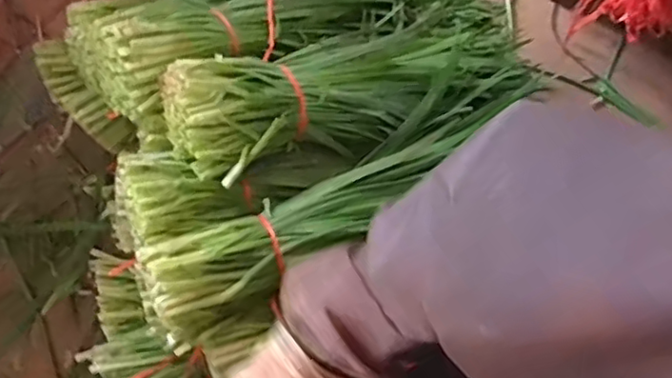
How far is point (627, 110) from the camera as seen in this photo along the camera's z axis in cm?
101.6

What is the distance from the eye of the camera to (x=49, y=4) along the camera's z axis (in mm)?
1071

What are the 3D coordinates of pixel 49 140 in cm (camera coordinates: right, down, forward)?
(-44.7, -7.6, 99.7)

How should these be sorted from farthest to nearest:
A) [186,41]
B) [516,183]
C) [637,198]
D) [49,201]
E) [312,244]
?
[49,201] → [186,41] → [312,244] → [516,183] → [637,198]

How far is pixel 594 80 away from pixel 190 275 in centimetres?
75.0

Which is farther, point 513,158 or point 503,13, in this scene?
point 503,13

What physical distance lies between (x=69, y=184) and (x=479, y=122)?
621 mm

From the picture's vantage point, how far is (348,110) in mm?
682

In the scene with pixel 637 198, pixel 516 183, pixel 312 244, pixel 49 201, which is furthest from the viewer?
pixel 49 201

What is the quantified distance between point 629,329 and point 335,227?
0.432m

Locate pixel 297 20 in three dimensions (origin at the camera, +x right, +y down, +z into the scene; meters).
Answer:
(-0.046, -0.201, 0.770)

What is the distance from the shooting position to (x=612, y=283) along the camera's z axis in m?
0.205

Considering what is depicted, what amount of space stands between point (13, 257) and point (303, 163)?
0.528 metres

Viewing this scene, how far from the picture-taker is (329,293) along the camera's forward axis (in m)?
0.419

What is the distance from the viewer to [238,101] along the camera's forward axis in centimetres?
61.1

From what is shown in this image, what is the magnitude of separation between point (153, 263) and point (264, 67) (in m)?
0.233

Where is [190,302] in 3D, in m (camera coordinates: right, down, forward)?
(-0.127, 0.099, 0.557)

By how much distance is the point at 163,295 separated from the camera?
54.9cm

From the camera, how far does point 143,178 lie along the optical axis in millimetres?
629

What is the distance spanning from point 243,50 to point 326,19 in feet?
0.438

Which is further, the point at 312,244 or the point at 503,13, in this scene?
the point at 503,13

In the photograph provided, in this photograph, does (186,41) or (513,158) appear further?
(186,41)

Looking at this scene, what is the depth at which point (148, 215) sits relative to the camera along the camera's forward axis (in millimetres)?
623
